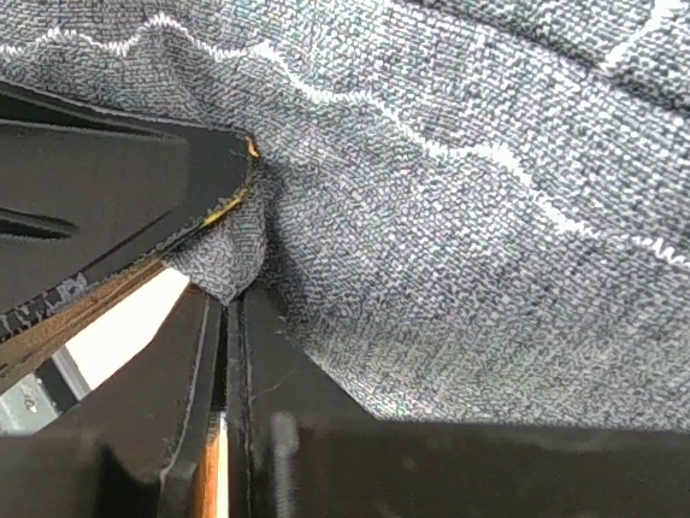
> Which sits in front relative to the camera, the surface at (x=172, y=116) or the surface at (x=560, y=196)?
the surface at (x=560, y=196)
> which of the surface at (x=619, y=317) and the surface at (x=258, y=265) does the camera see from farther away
the surface at (x=258, y=265)
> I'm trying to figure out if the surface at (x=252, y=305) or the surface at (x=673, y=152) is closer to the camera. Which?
the surface at (x=673, y=152)
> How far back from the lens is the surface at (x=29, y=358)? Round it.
approx. 12 centimeters
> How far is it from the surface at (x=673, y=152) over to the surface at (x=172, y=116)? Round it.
approx. 8 centimeters
